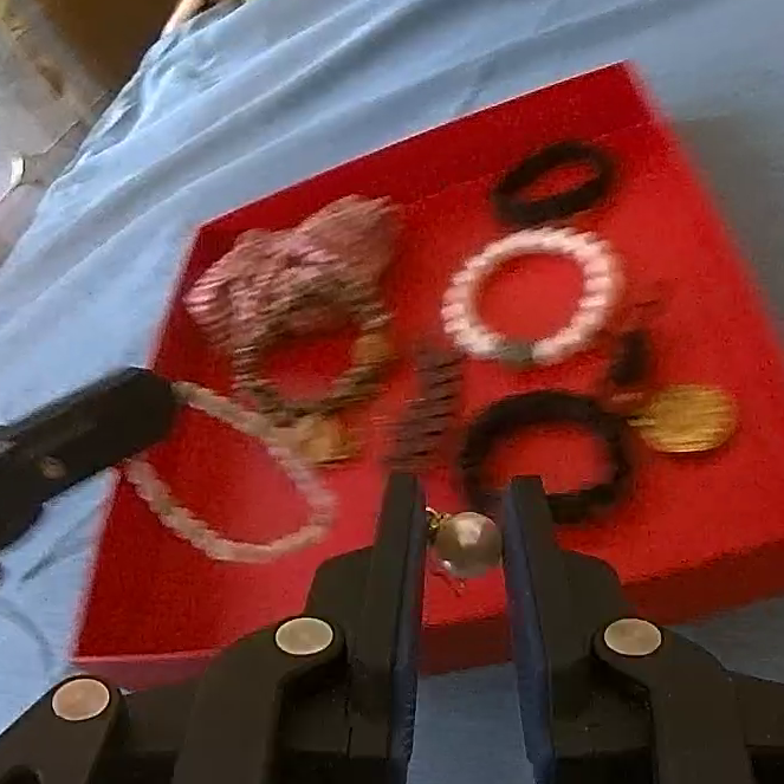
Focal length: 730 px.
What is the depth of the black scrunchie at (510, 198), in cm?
32.5
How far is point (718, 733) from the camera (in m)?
0.061
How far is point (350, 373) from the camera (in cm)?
27.9
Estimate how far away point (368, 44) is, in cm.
49.5
